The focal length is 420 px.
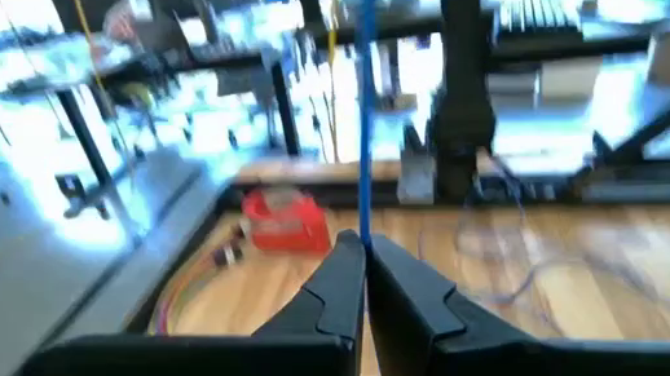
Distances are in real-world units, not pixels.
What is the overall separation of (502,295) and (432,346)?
15.56 inches

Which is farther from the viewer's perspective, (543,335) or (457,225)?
(457,225)

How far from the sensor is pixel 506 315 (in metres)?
0.39

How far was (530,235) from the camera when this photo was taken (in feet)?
1.55

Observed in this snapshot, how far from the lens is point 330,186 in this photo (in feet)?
1.98

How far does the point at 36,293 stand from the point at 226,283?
5.943 ft

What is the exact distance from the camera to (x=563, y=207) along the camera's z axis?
0.51 meters

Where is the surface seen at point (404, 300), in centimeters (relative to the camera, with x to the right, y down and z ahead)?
(1.1, 1.9, 7.0)

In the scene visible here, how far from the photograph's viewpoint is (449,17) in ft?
1.55

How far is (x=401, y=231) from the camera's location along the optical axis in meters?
0.51

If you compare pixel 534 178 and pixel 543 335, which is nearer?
pixel 543 335

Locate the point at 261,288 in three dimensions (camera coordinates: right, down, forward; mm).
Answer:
(-81, 111, 460)

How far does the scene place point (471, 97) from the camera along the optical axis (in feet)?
1.68

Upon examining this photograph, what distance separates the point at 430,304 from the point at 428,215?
1.543ft

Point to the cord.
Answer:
(366, 182)

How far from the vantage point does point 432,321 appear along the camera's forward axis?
0.205 feet

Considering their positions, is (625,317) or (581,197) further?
(581,197)

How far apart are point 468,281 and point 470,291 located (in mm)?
14
